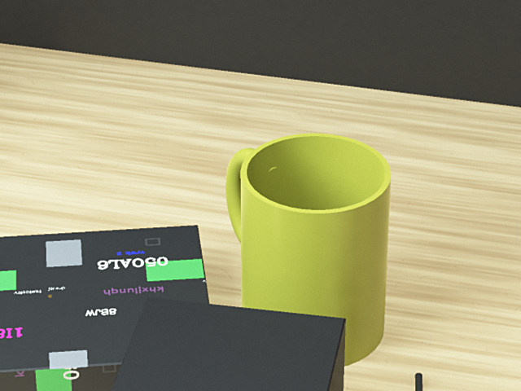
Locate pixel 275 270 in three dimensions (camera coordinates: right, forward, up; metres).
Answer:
(0.008, 0.999, -0.039)

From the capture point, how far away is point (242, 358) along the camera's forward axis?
91.3 cm

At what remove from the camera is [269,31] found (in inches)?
50.26

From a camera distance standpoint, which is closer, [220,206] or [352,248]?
[352,248]

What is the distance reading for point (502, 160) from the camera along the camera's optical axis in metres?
1.206

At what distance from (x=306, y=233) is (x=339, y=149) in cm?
7.5

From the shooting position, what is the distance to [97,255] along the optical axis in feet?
3.507

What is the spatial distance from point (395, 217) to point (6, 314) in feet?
0.839

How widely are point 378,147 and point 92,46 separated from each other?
0.225 metres

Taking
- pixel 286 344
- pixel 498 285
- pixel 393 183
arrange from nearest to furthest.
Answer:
pixel 286 344, pixel 498 285, pixel 393 183

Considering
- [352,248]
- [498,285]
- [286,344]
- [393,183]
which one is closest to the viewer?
[286,344]

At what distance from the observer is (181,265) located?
1.061m

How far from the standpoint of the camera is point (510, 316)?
42.06 inches

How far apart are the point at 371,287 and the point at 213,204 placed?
0.581 ft

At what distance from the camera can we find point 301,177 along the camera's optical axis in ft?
3.444

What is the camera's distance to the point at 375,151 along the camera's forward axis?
1023 millimetres

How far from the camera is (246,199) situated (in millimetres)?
998

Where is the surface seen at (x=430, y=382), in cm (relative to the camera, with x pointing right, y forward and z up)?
(9.0, 101.9, -9.9)

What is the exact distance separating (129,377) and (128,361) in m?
0.012

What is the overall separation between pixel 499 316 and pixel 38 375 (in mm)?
261

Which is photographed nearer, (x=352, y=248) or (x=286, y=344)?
(x=286, y=344)

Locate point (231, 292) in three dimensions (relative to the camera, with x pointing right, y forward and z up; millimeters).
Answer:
(-16, 1087, -54)

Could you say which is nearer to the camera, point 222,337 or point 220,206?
point 222,337
